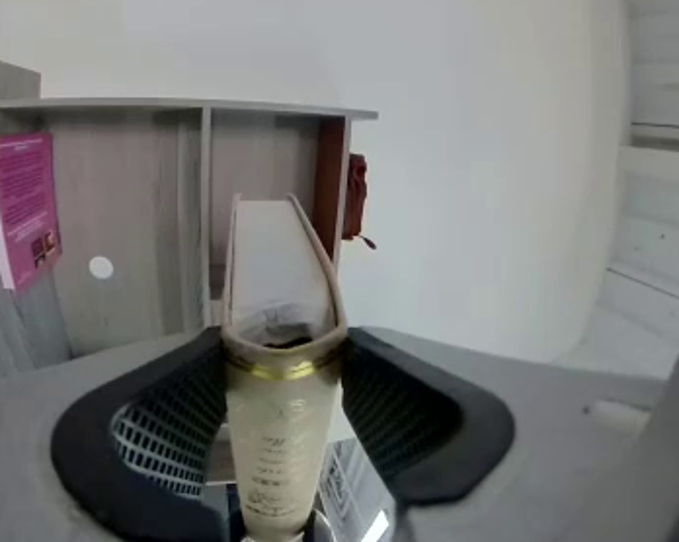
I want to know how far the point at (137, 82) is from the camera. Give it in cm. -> The distance from the camera to the point at (137, 82) is 35.6 cm.
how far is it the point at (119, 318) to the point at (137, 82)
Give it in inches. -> The point at (119, 318) and the point at (137, 82) sit about 19.0 in from each other.
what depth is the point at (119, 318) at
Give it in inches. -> The depth of the point at (119, 318) is 21.0 in.
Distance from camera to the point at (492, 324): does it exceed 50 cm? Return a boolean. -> True
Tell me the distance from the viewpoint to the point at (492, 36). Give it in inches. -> The point at (492, 36) is at a depth of 22.1 in.
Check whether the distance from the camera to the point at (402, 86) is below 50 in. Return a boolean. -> True
